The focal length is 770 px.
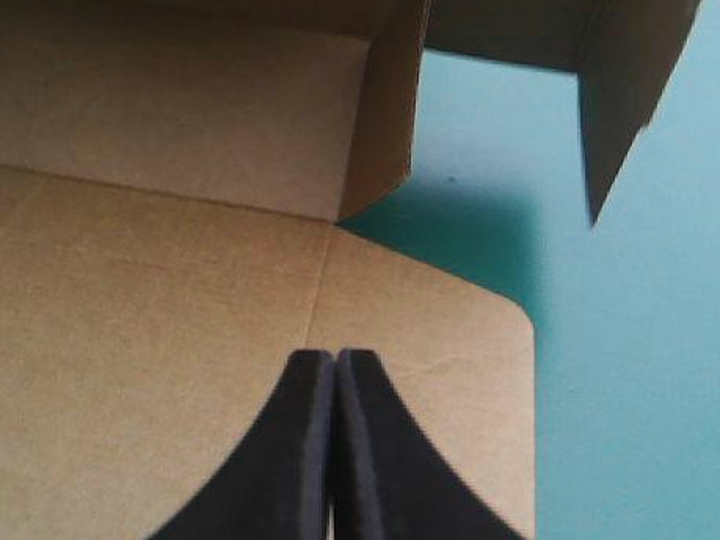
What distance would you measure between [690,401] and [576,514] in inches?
2.77

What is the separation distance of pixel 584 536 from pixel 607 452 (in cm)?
3.4

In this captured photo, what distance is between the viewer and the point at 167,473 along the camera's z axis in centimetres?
27.1

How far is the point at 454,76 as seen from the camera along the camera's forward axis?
446 millimetres

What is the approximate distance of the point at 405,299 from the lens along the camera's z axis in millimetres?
330

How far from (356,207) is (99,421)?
0.445 ft

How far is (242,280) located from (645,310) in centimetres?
17.4

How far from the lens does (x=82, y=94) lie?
1.204 feet

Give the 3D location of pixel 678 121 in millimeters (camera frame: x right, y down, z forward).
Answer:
(175, -82, 432)

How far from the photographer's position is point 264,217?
348mm

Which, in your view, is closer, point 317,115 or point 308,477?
point 308,477

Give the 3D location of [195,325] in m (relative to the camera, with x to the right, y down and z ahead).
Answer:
(-0.066, 0.022, 0.310)

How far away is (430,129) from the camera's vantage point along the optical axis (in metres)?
0.416

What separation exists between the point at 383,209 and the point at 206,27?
0.420 feet

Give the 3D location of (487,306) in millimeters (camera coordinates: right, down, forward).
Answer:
(53, 15, 332)

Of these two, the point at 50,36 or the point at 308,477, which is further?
the point at 50,36

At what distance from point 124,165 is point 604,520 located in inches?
9.77

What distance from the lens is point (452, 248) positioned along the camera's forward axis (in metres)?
0.356

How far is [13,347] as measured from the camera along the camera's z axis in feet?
0.980

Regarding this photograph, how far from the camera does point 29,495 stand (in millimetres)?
263

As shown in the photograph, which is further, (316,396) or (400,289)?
(400,289)
